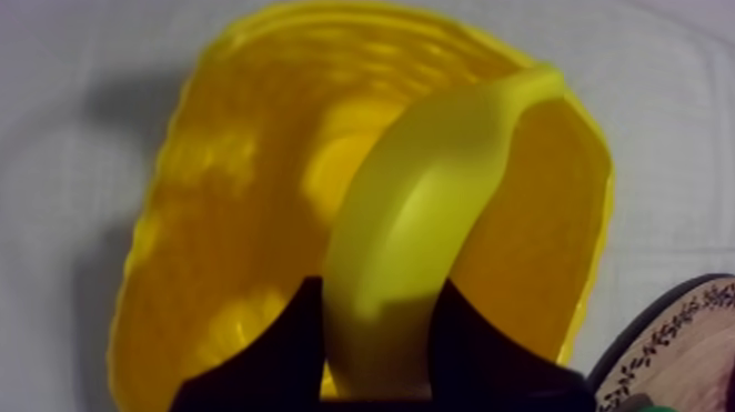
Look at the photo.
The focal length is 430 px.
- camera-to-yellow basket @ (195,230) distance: 206 mm
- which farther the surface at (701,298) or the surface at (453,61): the surface at (701,298)
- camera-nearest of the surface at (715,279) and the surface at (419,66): the surface at (419,66)
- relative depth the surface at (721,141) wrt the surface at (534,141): 100 mm
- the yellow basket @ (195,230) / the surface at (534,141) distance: 178 mm
